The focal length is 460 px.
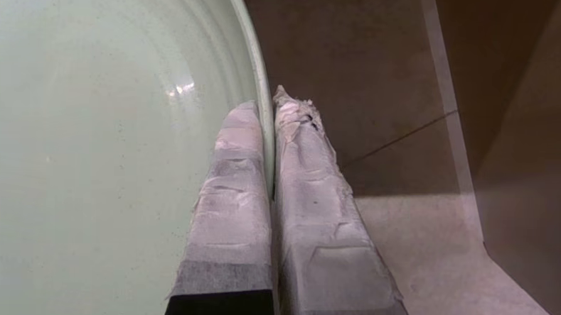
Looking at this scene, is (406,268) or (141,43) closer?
(141,43)

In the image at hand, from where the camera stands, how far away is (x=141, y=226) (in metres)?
0.162

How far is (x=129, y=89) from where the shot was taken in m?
0.165

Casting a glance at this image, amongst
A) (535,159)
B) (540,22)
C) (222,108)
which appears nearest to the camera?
(222,108)

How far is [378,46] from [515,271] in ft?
1.145

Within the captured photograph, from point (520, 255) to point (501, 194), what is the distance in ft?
0.192

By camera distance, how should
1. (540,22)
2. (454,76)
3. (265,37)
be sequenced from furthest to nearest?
(265,37) > (454,76) > (540,22)

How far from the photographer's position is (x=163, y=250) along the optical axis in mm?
158

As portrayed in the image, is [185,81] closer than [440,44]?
Yes

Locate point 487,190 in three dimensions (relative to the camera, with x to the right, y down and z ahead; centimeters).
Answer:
(22.1, 3.5, 52.1)

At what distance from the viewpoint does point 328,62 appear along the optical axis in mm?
693

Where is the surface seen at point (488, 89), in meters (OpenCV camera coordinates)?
(0.189, -0.063, 0.437)

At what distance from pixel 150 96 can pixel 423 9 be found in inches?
23.22

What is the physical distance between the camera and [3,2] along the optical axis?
0.573 feet

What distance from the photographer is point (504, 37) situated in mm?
361

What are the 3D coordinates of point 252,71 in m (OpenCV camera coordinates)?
(-0.008, -0.026, 0.135)

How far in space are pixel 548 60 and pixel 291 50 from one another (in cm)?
45.2

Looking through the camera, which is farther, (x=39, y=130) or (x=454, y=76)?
(x=454, y=76)

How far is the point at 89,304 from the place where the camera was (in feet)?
0.535

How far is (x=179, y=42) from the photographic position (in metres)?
0.159

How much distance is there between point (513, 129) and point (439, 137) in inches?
10.74

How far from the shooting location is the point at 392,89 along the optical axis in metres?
0.673

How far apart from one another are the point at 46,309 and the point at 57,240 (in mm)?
26
